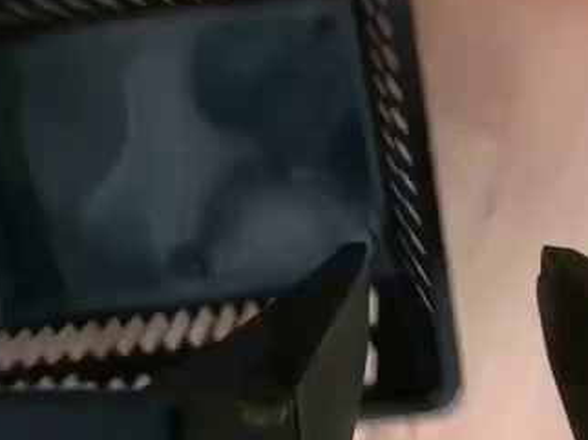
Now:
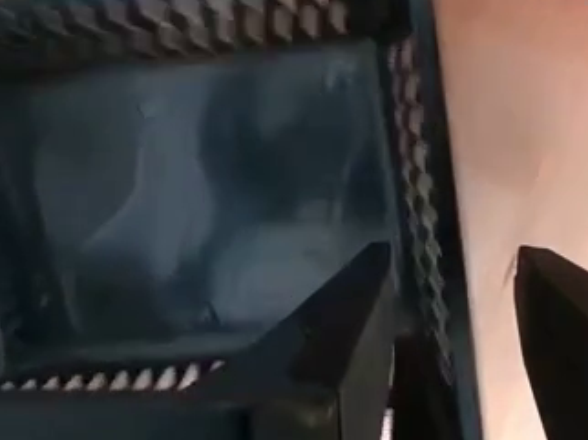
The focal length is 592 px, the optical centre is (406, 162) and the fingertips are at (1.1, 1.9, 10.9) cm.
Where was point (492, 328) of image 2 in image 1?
[469, 270]
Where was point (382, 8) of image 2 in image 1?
out of view
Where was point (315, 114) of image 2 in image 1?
[296, 66]
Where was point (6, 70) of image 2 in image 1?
out of view
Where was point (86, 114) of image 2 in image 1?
[75, 57]
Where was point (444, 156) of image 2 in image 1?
[417, 102]
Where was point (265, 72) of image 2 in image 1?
[246, 21]
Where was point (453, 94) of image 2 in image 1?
[426, 38]
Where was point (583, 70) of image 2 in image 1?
[552, 11]
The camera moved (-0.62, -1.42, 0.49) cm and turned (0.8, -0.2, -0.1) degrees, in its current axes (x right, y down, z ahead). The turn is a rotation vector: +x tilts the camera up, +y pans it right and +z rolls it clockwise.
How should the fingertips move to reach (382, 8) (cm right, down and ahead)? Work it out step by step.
Match in image 1: out of view, so can't triangulate
Depth by eye ~ 12.7 cm
Right of the camera = (x - centre x) * depth / focal length = (382 - 406) * 12.7 / 592 = -0.5 cm
Down from the camera = (y - centre y) * depth / focal length = (8 - 162) * 12.7 / 592 = -3.3 cm
Offset = (right, down, depth) - fingertips = (-0.5, -3.3, 12.7) - (1.1, 1.9, 10.9) = (-1.6, -5.2, 1.8) cm
Between the fingers? no
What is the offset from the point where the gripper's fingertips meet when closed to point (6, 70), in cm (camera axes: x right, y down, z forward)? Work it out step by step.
Match in image 1: out of view, so can't triangulate
Depth by eye ~ 14.0 cm
Right of the camera = (x - centre x) * depth / focal length = (6 - 406) * 14.0 / 592 = -9.5 cm
Down from the camera = (y - centre y) * depth / focal length = (70 - 162) * 14.0 / 592 = -2.2 cm
Offset = (right, down, depth) - fingertips = (-9.5, -2.2, 14.0) - (1.1, 1.9, 10.9) = (-10.6, -4.1, 3.1) cm
Between the fingers? no
